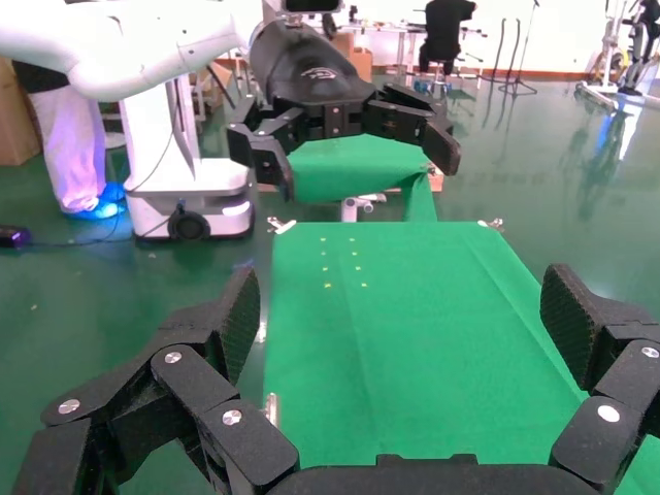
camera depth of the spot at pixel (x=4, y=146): 8.3 ft
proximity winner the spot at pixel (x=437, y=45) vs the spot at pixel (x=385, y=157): the spot at pixel (x=385, y=157)
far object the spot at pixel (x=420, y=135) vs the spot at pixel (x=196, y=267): the spot at pixel (x=196, y=267)
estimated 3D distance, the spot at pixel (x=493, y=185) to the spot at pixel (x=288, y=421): 7.2 ft
